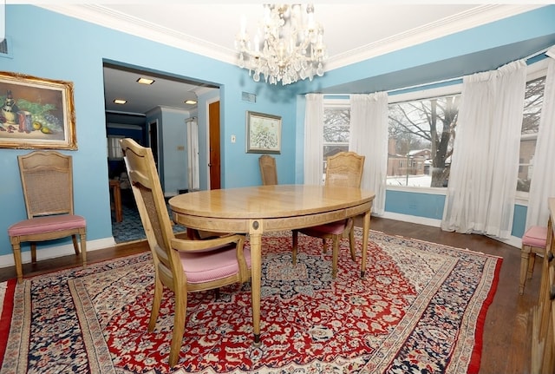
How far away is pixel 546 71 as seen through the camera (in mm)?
2652

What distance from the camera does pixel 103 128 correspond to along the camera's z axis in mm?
2736

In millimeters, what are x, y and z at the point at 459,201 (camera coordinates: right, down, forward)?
(2512, 204, 3453)

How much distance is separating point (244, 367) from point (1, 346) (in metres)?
1.27

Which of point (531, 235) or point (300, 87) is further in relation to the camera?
point (300, 87)

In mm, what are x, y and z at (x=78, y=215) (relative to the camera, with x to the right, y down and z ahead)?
(-1950, 280, 2447)

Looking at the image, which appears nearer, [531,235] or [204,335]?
[204,335]

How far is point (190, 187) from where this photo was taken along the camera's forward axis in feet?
22.8

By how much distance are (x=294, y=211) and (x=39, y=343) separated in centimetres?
152

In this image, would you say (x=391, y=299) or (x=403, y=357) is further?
(x=391, y=299)

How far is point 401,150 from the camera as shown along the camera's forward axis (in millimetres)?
4285

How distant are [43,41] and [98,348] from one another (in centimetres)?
277

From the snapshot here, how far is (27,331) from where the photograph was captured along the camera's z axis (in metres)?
1.40

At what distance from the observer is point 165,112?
6703 mm

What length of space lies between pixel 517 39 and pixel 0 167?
16.4 feet

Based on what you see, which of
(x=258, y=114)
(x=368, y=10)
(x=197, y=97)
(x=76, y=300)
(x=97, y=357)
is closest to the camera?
(x=97, y=357)

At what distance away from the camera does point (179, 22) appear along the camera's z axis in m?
2.83

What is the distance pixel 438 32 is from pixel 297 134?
8.23 ft

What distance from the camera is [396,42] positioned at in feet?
10.5

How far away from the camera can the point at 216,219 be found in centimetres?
129

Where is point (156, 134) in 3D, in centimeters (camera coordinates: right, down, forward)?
(-350, -150, 721)

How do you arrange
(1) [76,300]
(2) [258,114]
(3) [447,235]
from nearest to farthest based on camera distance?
(1) [76,300] < (3) [447,235] < (2) [258,114]

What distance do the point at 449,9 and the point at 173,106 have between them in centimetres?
606
